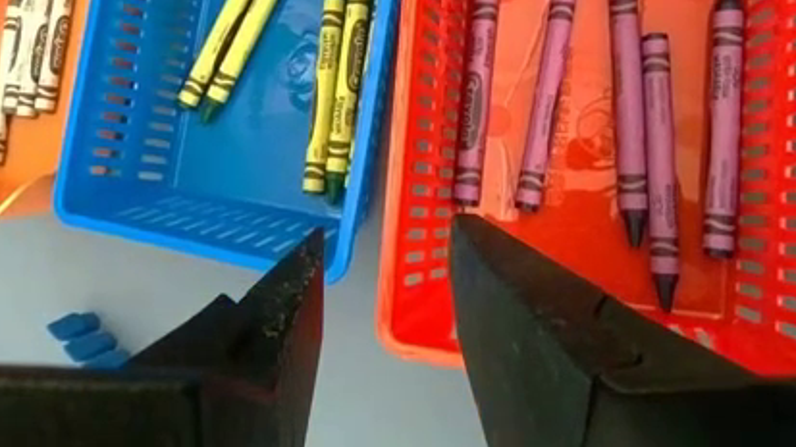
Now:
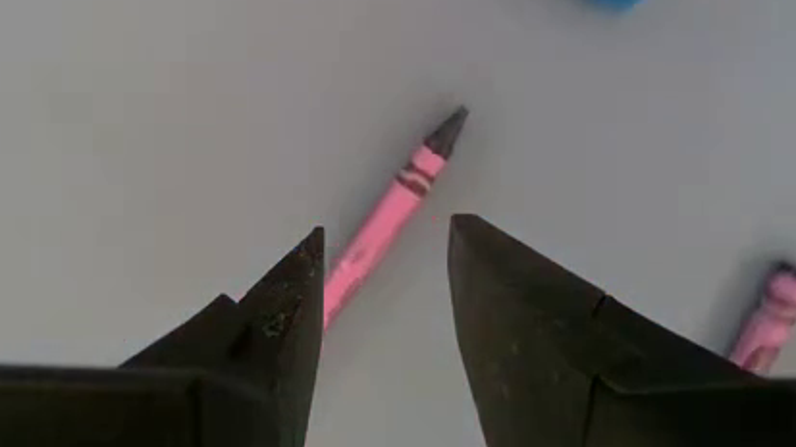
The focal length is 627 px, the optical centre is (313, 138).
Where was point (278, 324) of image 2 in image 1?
on the gripper
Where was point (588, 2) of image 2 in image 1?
hidden
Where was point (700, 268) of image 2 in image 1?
out of view
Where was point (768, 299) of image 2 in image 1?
out of view
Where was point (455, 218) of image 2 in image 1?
on the gripper
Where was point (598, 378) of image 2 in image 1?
on the gripper
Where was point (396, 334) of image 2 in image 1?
out of view
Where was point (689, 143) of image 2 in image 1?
out of view
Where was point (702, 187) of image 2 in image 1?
out of view
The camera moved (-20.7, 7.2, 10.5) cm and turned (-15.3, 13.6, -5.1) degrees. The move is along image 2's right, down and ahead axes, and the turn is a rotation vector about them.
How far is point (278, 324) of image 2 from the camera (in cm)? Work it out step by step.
Same point in image 1: it moves with the camera, so can't triangulate
Depth by eye: about 6.7 cm
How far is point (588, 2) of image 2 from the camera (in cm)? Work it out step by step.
Same point in image 1: hidden, so can't triangulate
Depth by eye: about 15.5 cm
